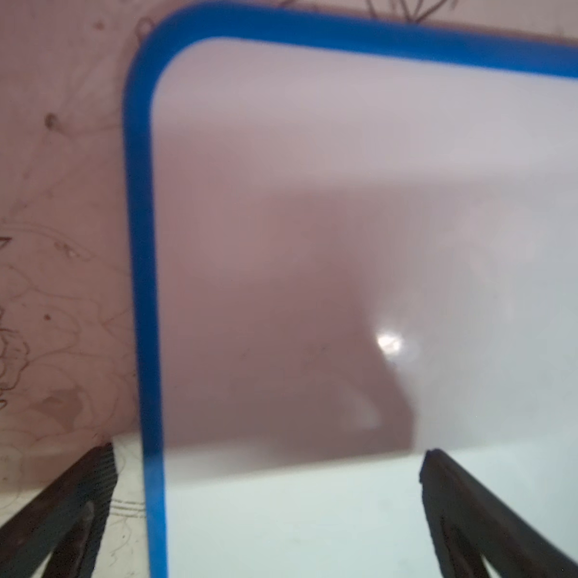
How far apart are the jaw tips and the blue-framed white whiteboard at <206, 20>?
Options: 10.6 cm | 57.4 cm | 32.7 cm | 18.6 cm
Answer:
10.6 cm
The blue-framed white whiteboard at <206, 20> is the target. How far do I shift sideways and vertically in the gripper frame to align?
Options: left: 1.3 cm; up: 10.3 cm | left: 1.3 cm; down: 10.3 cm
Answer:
left: 1.3 cm; up: 10.3 cm
